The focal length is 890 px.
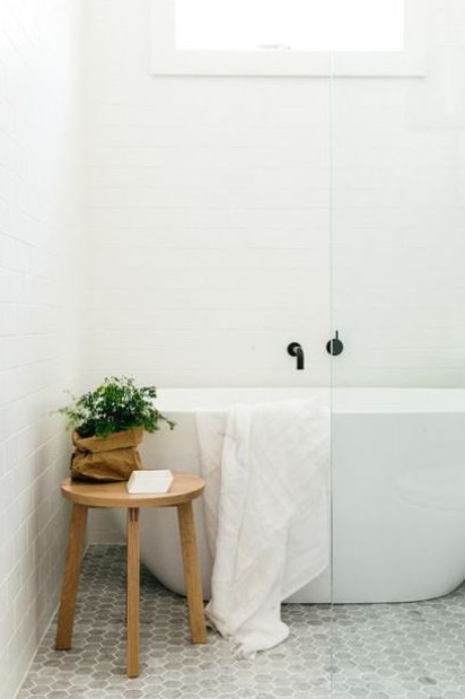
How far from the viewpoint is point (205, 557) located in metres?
2.93

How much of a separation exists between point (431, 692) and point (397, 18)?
120 cm

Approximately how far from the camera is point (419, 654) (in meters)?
1.61

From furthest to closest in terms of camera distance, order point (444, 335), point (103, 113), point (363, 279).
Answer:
point (103, 113) > point (363, 279) > point (444, 335)

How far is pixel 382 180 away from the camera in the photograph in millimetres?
1773

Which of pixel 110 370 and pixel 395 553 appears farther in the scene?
pixel 110 370

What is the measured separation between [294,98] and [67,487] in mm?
2038

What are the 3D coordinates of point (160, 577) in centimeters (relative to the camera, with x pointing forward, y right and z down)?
(309, -25, 79)

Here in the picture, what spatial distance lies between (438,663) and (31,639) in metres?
1.39

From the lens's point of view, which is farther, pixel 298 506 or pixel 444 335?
pixel 298 506

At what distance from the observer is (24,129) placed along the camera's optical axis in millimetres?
2466

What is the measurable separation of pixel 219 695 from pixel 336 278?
3.69ft

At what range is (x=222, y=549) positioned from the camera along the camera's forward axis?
111 inches

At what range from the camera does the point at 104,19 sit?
3.79 metres

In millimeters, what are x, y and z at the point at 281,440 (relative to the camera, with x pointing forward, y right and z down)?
(2850, 157, 293)

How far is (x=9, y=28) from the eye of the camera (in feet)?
7.44

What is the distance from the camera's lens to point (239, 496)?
283cm

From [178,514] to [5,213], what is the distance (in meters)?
1.02

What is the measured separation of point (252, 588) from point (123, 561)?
900 mm

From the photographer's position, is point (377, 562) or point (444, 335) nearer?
point (444, 335)

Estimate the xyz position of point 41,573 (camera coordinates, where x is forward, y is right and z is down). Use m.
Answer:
(2.71, -0.58, 0.68)

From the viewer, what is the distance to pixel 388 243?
1736mm

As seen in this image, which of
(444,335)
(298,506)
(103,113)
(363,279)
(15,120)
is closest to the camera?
(444,335)
